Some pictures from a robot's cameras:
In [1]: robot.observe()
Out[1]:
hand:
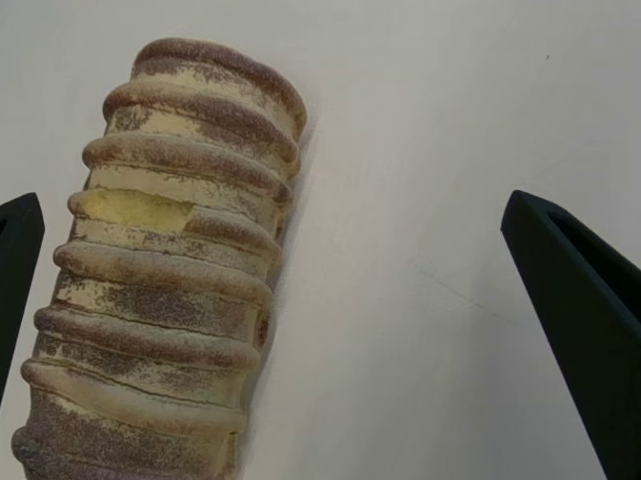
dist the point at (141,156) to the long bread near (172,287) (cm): 3.8
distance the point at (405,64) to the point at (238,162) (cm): 8.1
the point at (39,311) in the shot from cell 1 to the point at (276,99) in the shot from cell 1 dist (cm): 9.4
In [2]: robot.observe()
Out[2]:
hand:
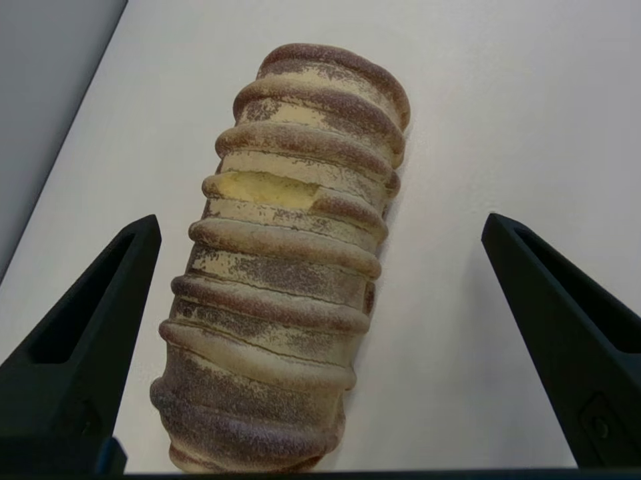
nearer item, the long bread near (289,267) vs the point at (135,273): point at (135,273)
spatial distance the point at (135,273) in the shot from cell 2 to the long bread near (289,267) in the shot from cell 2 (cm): 4.5
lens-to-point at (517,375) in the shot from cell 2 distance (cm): 15.8
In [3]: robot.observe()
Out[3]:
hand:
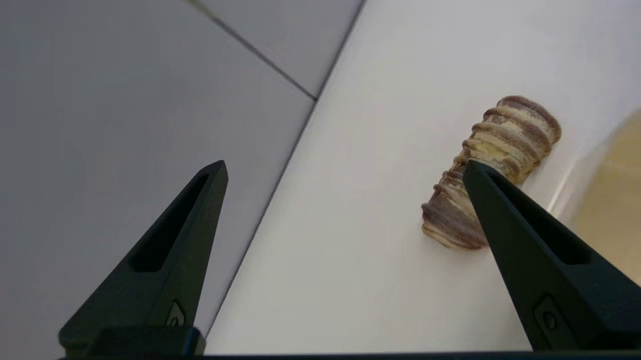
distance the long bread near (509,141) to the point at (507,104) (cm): 3.7
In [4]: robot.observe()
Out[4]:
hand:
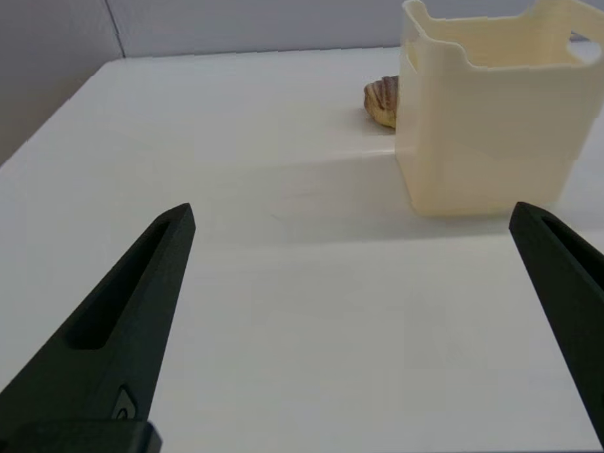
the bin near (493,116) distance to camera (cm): 24.9
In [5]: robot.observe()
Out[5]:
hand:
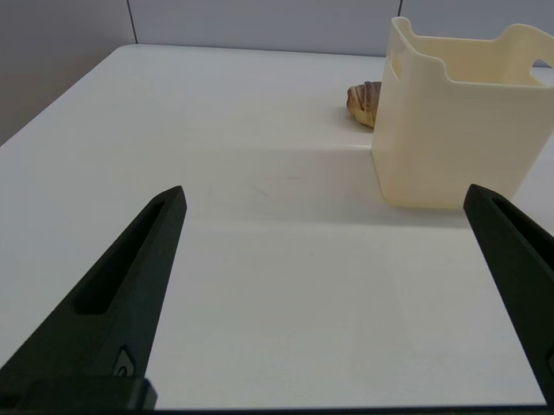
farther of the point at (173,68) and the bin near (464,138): point at (173,68)
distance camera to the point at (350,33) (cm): 57.7
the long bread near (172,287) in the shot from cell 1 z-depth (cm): 16.0
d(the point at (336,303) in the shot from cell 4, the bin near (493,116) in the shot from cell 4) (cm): 14.8
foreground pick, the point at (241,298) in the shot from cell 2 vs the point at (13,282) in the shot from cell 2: point at (241,298) in the shot from cell 2
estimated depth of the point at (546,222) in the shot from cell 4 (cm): 10.4
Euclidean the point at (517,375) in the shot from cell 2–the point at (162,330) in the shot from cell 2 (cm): 12.5
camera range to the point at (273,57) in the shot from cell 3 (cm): 35.7
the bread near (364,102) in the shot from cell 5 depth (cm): 38.8
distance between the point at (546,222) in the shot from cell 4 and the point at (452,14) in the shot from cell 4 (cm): 56.4
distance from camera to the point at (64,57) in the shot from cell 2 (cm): 20.0
